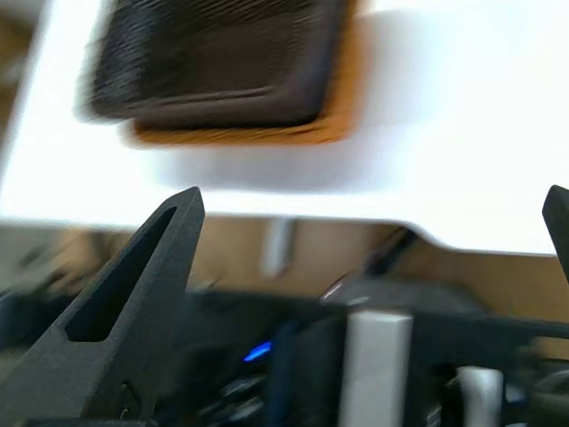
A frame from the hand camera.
### What's the range from the camera to the point at 409,407? Give it in cm.
35.8 centimetres

### camera to the point at 494,212 distance pls
Give it in cm.
39.0 centimetres

### How much distance separates the camera from the point at 218,423? Give it in cm.
43.4 centimetres

